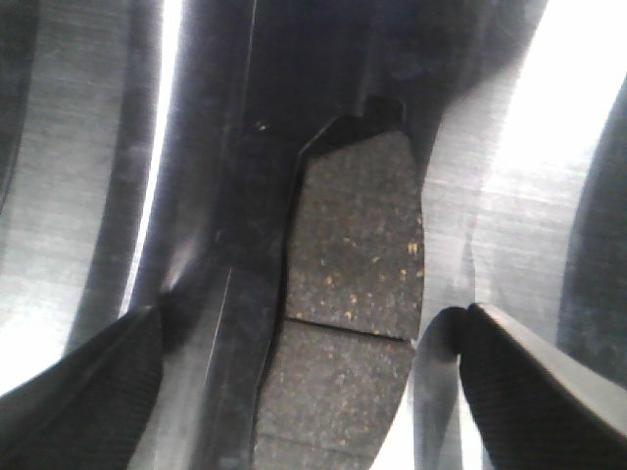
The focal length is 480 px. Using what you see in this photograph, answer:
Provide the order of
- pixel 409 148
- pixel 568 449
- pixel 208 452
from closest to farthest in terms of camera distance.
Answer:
pixel 568 449
pixel 409 148
pixel 208 452

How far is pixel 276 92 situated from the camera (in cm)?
12.2

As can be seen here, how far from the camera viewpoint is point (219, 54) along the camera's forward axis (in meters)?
0.12

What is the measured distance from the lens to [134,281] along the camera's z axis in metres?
0.13

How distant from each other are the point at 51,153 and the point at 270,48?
6.1cm

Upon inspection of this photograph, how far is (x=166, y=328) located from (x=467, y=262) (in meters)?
0.08

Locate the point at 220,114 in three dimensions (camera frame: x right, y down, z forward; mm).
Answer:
(-23, -26, 122)

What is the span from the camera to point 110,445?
0.307 ft

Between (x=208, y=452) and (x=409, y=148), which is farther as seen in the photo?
(x=208, y=452)

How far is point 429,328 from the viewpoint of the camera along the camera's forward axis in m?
0.13

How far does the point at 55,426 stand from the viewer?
0.236 ft

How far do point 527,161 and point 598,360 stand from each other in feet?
0.19

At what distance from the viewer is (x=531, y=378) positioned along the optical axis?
90 millimetres

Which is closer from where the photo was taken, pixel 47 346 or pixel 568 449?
pixel 568 449

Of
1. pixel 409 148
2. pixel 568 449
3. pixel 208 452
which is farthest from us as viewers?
pixel 208 452

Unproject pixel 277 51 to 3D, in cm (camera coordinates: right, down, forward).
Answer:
(-0.9, -4.1, 12.0)

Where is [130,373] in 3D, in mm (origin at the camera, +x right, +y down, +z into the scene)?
(-38, 33, 103)

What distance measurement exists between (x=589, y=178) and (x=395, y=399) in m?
0.07

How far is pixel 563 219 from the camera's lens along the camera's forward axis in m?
0.13

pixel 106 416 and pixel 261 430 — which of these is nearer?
pixel 106 416

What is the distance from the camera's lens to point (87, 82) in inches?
4.75

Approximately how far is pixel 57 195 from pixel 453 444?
12.6 cm

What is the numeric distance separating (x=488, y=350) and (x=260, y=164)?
0.230 feet
